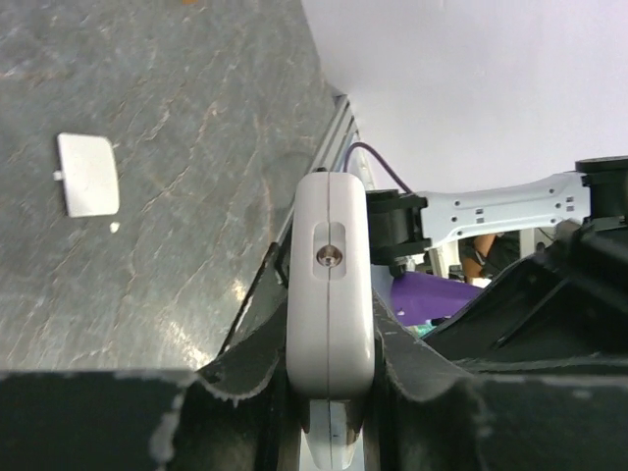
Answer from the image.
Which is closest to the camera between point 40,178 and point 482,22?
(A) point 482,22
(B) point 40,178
B
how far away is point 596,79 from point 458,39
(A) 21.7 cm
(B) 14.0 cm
A
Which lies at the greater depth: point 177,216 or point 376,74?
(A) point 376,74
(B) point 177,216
A
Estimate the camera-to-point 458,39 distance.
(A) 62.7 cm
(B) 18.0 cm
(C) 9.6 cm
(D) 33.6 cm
A
